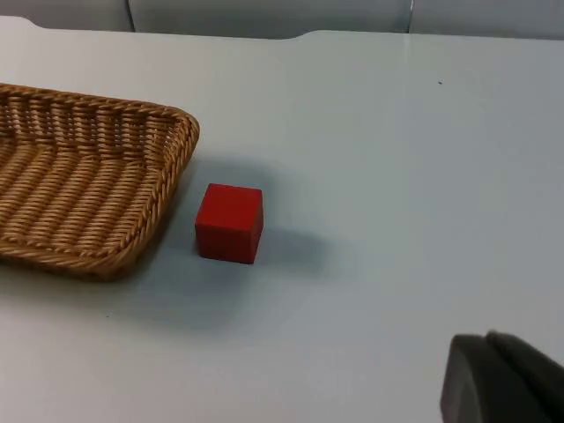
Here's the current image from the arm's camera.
> How far from the camera would you say the spot at (158,52) is in metres? Tell me briefly.
Along the camera's viewing axis, the spot at (158,52) is 0.719 meters out.
> Guess how far the spot at (304,53) is from the lens. Answer in metres. Tell me briefly.
The distance between the lens and the spot at (304,53) is 0.720 meters.
> Depth to the cube, please. Answer in metres. Tell me briefly.
The camera is separated from the cube by 0.451 meters.
> Locate the basket and estimate the distance from the camera (metres).
(168,185), 0.477 meters
